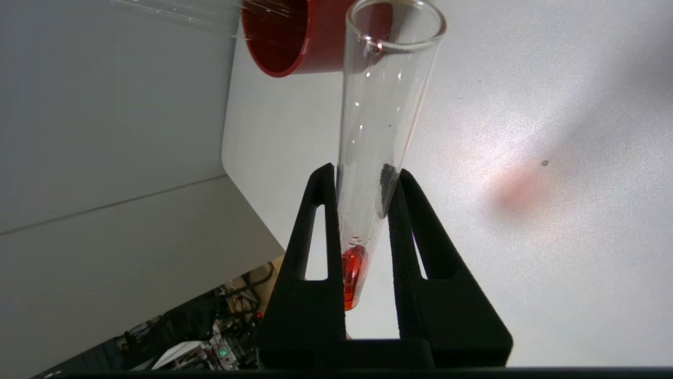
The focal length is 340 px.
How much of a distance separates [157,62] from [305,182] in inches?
8.88

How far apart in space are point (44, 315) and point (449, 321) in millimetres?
704

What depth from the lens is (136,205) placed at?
1.704 ft

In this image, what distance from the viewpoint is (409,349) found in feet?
0.206

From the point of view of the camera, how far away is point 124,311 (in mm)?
679

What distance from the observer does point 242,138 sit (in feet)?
1.643

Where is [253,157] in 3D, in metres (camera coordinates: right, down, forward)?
(-0.114, -0.043, 0.488)

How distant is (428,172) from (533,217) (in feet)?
0.274

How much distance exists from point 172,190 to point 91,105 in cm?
19.1

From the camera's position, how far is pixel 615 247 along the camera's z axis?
19.6cm

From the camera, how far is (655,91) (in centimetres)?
16.9

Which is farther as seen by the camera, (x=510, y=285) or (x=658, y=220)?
(x=510, y=285)

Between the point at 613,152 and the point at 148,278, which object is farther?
the point at 148,278

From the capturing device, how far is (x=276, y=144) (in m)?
0.437

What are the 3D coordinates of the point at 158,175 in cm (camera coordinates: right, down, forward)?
(-26.3, -1.8, 50.8)

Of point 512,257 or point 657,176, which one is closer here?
point 657,176

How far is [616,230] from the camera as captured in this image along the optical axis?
0.194 m
